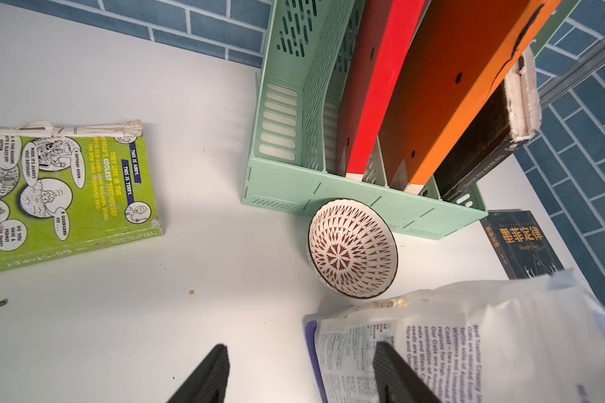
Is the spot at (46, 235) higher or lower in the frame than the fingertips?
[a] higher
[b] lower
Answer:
a
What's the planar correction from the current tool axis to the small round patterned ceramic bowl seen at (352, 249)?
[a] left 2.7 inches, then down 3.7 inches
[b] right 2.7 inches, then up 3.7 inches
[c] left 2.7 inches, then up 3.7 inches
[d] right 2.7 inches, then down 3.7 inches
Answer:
d
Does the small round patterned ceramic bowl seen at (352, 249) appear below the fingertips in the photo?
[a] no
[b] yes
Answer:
a
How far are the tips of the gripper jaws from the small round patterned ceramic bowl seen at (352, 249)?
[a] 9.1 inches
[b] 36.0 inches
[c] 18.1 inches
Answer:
a
